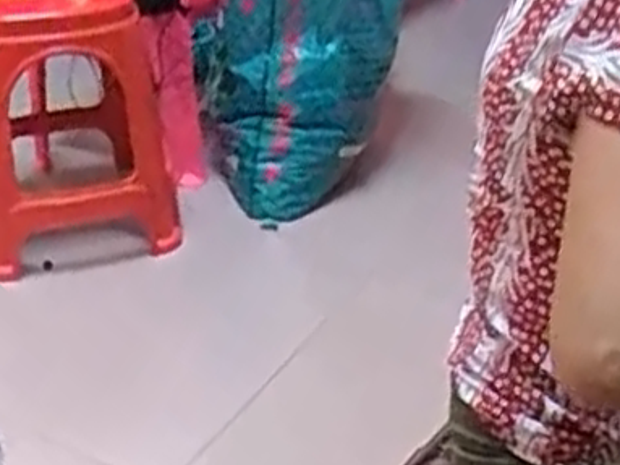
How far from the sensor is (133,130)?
1703 millimetres

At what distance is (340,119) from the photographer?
70.13 inches

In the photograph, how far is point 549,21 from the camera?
0.715 m

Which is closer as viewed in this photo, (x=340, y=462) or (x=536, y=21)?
(x=536, y=21)

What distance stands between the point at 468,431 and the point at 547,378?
95 millimetres

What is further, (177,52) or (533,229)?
(177,52)

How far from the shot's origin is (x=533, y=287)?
30.68 inches

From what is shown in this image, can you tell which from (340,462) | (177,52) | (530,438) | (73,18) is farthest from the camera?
(177,52)

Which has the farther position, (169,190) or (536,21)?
(169,190)

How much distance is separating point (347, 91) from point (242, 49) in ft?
0.617

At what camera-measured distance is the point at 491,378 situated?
0.827 meters

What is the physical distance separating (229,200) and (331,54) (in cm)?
31.6

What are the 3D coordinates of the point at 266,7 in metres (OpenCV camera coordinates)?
(-0.070, -0.362, 1.743)

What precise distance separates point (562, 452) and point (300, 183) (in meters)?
1.043

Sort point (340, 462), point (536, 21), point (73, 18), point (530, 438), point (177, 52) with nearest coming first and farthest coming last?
point (536, 21), point (530, 438), point (340, 462), point (73, 18), point (177, 52)

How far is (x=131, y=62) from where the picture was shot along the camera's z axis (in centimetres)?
168.4

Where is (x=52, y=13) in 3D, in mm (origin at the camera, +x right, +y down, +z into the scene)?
(-409, -347, 1706)

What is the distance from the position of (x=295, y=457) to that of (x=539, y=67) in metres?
0.864

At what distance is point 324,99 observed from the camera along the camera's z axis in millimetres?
1751

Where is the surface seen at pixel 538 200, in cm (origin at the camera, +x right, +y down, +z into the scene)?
(15.6, -2.3, 76.0)

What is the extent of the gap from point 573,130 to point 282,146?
1123mm

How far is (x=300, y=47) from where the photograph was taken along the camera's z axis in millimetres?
1742

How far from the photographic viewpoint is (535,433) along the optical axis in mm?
808
